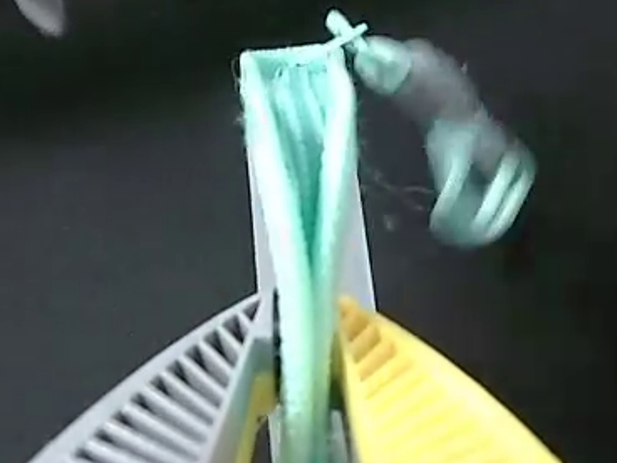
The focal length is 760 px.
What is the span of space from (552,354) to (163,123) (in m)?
0.229

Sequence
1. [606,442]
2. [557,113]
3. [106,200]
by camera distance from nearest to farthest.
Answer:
[606,442] < [557,113] < [106,200]

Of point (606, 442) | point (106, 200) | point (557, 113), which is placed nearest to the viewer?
point (606, 442)

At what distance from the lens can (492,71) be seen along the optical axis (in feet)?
1.199

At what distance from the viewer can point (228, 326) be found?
12.4 cm

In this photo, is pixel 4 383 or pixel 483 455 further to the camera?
pixel 4 383

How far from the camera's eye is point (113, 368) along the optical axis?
1.138ft

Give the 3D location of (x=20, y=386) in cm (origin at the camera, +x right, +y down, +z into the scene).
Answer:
(-13.0, 7.0, 35.6)

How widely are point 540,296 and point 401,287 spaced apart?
57 mm

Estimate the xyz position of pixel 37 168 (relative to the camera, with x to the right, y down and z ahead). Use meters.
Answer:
(-0.146, -0.034, 0.414)

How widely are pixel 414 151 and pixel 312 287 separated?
0.244 meters

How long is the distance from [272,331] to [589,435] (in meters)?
0.203

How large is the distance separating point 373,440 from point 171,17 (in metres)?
0.383

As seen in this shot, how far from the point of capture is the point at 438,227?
1.069 ft

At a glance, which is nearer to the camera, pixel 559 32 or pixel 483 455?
pixel 483 455

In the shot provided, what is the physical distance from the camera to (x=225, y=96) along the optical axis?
40.3 cm

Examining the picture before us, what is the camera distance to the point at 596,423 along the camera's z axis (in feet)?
0.930

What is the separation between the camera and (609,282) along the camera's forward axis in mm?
304

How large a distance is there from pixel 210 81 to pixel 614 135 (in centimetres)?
20.7

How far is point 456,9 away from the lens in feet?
1.274

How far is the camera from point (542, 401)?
292 millimetres

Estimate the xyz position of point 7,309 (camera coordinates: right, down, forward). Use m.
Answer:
(-0.146, 0.037, 0.377)

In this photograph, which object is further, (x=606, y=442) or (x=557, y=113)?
(x=557, y=113)
